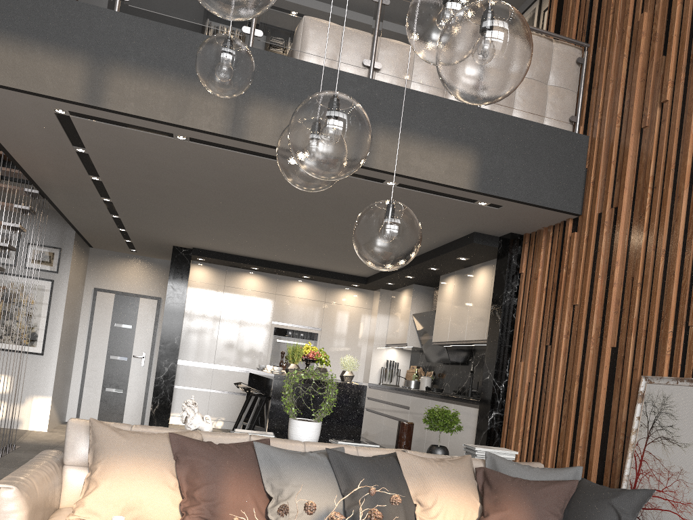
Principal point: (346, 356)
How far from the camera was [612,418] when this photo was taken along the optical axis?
12.6 feet

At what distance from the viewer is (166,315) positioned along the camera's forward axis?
790cm

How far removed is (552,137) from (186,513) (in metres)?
3.64

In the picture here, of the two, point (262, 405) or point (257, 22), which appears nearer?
point (262, 405)

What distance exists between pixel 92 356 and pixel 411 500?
7076 mm

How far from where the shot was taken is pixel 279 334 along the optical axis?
8.62 meters

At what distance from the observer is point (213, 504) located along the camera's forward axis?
9.49 ft

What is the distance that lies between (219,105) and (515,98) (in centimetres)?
218

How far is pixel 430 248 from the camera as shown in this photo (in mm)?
6197

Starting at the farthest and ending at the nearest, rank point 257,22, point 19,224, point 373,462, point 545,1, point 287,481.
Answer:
point 257,22 → point 545,1 → point 19,224 → point 373,462 → point 287,481

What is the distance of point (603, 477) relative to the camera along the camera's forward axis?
388 cm

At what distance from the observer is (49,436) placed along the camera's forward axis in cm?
738

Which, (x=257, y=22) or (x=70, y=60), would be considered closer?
(x=70, y=60)

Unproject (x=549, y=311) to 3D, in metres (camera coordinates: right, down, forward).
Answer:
(1.61, -0.36, 4.71)

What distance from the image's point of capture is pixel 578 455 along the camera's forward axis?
410 centimetres

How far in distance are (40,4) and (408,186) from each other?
255 centimetres

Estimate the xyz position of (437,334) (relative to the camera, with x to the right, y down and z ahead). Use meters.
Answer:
(1.07, -0.26, 6.94)

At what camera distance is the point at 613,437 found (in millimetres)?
3824

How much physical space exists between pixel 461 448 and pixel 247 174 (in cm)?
311

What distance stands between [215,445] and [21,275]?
5882 millimetres

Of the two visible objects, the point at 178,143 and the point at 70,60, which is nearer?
the point at 70,60

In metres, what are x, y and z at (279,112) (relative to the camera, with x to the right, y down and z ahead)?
(-0.44, -1.59, 3.86)

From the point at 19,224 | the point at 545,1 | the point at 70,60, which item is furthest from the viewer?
the point at 545,1
